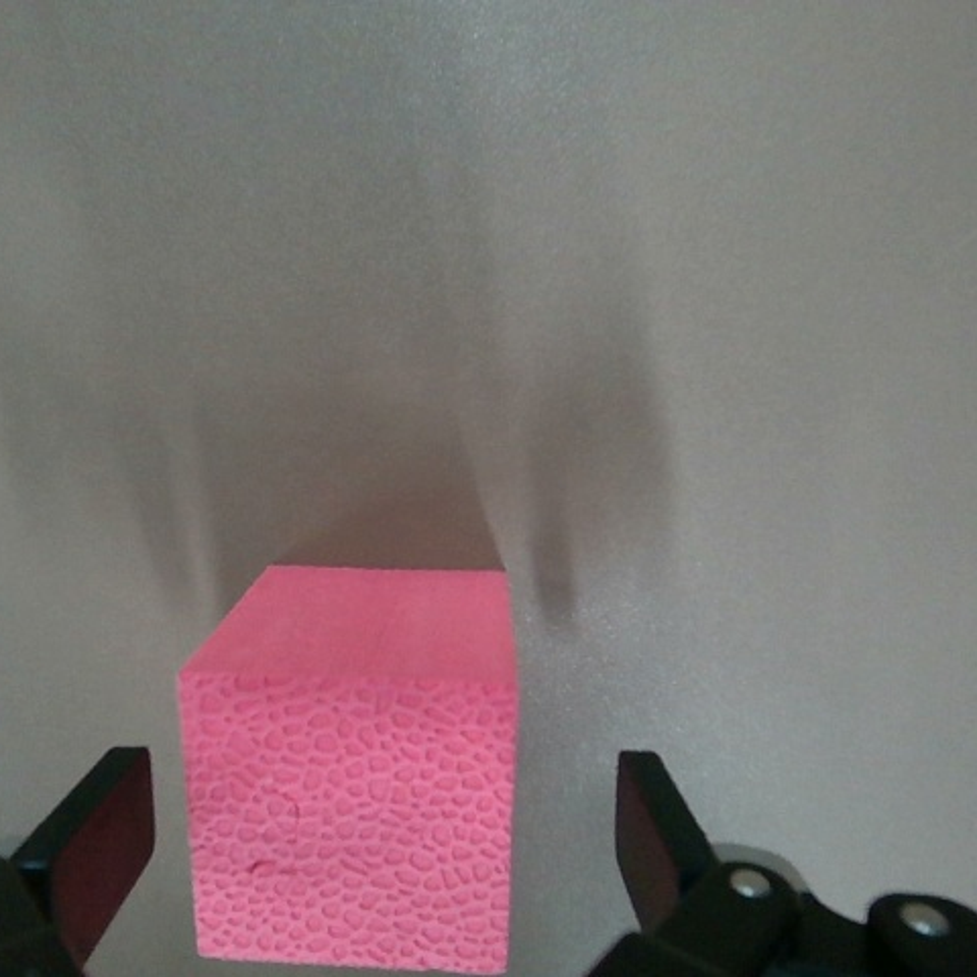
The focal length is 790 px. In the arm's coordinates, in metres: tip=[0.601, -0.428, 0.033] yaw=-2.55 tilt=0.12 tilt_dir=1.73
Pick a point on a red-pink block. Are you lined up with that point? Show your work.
Red-pink block: pixel (351, 805)
Going straight down, the gripper lands at: (384, 795)
Gap right in the image ~ -0.003 m
Gap up in the image ~ 0.012 m
Image right, in the arm's axes = (cos(yaw), sin(yaw)) = (cos(-2.55), sin(-2.55)) = (-0.830, -0.558)
Image up, in the arm's axes = (-sin(yaw), cos(yaw)) = (0.558, -0.830)
Move = gap right * image right + gap up * image up = -0.003 * (-0.830, -0.558) + 0.012 * (0.558, -0.830) = (0.009, -0.008) m
Goal = tip + move = (0.601, -0.428) + (0.009, -0.008) = (0.610, -0.436) m
Distance to move = sqrt(0.009**2 + (-0.008)**2) = 0.012 m
Lined up (within 0.02 m)? 0.012 < 0.02, so yes
